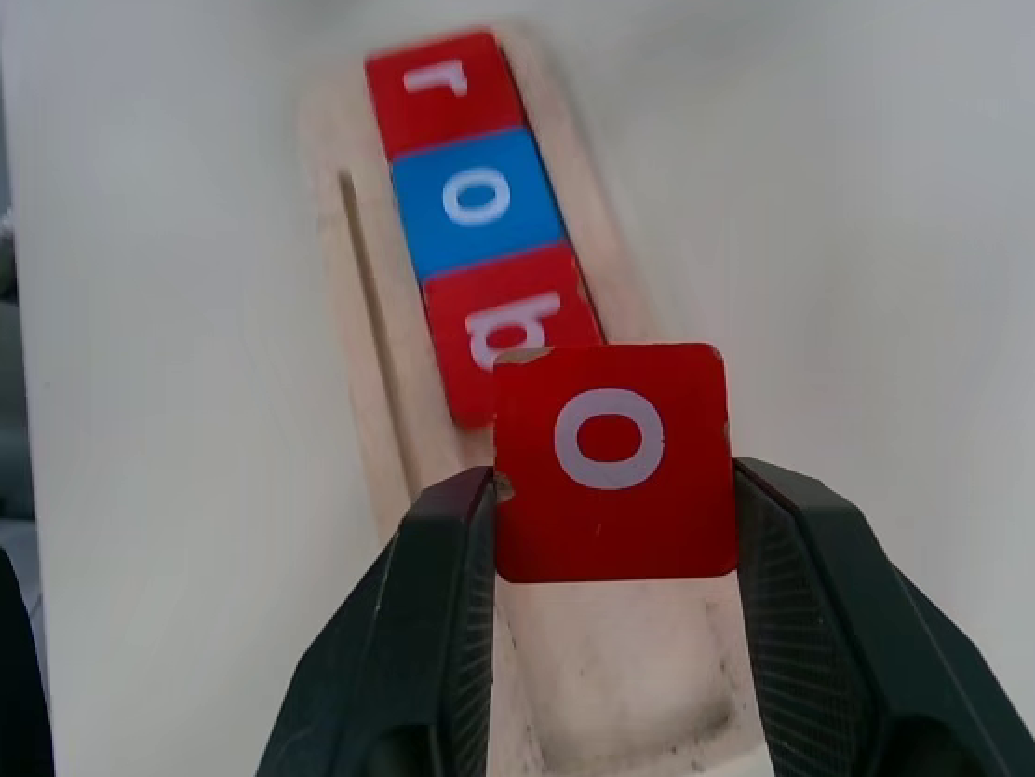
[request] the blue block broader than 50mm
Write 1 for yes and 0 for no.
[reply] 0
